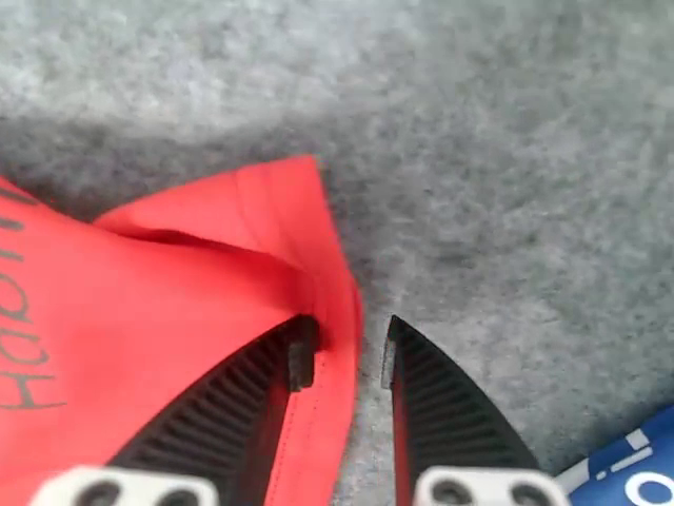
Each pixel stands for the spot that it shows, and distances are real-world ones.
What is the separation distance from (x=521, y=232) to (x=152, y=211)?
88mm

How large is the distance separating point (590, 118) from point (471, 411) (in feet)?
0.220

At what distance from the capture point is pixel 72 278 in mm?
116

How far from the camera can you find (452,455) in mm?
82

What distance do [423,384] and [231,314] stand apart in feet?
0.178

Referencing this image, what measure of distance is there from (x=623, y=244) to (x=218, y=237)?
0.098m

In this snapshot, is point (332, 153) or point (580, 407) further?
point (580, 407)

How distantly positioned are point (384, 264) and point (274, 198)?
0.033 metres

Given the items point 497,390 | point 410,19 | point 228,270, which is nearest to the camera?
point 410,19

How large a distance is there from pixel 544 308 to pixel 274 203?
0.249 ft

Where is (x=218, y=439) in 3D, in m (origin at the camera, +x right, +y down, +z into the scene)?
(-0.023, 0.033, 0.086)

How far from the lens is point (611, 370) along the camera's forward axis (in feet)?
0.442

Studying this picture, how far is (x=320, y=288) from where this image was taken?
0.120 meters

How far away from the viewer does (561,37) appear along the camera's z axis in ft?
0.316

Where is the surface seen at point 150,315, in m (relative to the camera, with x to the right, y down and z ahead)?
(-0.052, 0.016, 0.125)

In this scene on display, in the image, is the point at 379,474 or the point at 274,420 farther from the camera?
the point at 379,474

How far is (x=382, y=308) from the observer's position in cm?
12.8

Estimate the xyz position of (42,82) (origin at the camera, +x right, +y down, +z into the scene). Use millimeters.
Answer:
(-67, -38, 105)

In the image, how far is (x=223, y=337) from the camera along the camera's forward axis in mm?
129

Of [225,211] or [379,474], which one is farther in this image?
[379,474]

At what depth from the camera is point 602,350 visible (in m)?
0.132

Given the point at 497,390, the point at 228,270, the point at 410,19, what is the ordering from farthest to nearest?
1. the point at 497,390
2. the point at 228,270
3. the point at 410,19

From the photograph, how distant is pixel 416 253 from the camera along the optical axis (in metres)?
0.120
